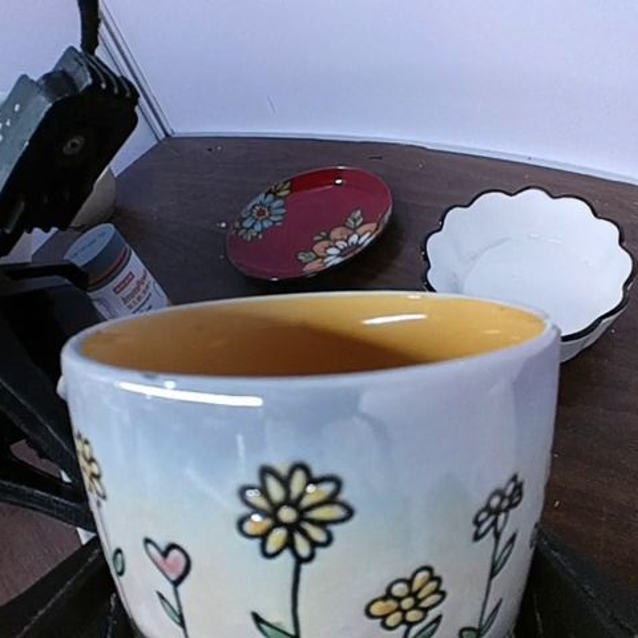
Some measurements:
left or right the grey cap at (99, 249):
left
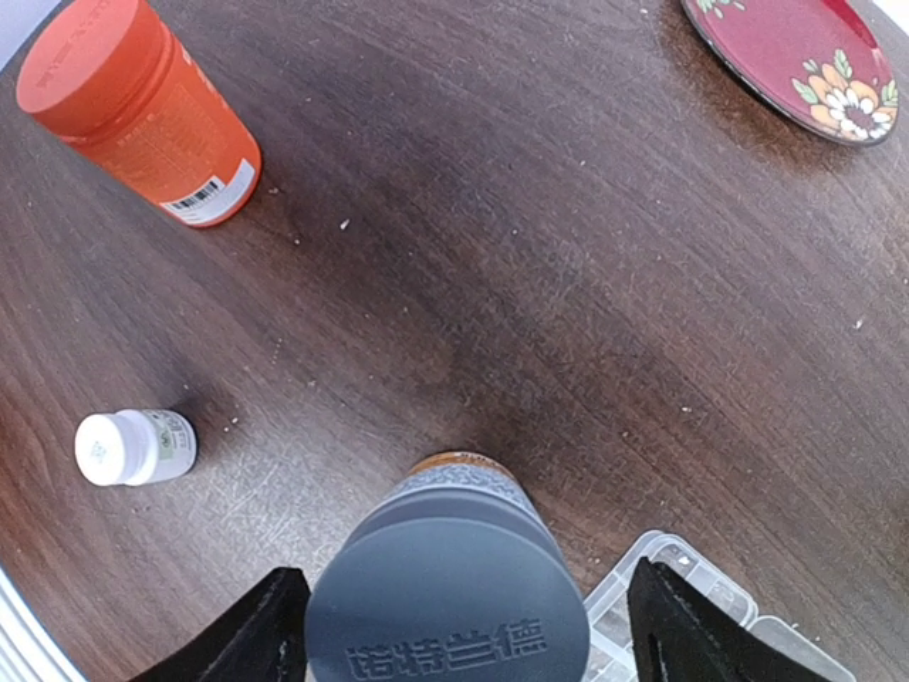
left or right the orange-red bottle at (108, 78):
left
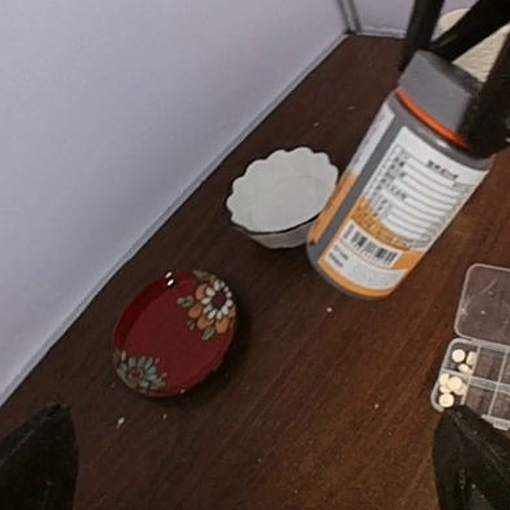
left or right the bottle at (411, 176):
right
